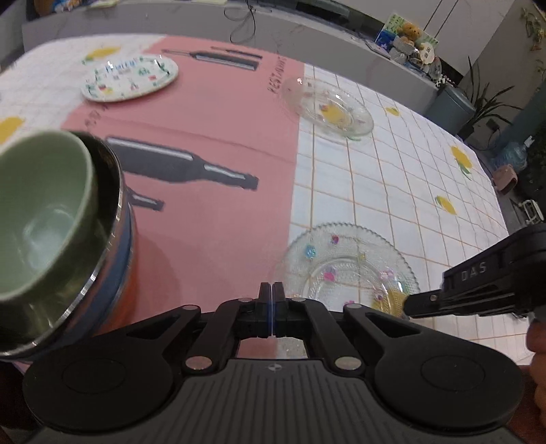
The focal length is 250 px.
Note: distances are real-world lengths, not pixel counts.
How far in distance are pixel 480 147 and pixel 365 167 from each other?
2.423 meters

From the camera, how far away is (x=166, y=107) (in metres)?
0.270

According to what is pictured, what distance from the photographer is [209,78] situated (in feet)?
1.073

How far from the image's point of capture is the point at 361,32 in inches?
48.89

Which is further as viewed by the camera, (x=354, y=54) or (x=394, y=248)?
(x=354, y=54)

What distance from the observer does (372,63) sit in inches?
47.02

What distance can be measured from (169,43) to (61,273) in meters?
0.493

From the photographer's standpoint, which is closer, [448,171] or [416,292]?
[416,292]

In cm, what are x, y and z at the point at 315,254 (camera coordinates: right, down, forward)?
(3.7, 2.4, 22.4)

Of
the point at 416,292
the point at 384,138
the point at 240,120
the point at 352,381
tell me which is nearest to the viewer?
the point at 352,381

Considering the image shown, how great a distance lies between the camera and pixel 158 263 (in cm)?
18.1

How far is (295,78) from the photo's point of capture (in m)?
0.388

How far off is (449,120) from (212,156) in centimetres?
159.4

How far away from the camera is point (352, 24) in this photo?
3.915ft

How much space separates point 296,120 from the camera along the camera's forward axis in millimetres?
321

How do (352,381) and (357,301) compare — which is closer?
(352,381)

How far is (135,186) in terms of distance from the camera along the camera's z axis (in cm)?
20.8

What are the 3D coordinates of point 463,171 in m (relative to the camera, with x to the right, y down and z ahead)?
(0.415, -0.122, 0.433)

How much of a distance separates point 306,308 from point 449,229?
0.322 metres

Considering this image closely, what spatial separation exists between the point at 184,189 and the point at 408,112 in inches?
20.98

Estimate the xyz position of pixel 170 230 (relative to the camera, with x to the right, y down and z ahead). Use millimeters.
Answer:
(-85, 2, 197)

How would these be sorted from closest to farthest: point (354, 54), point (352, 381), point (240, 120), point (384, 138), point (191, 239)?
point (352, 381)
point (191, 239)
point (240, 120)
point (384, 138)
point (354, 54)

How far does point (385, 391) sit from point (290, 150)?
27.1 centimetres
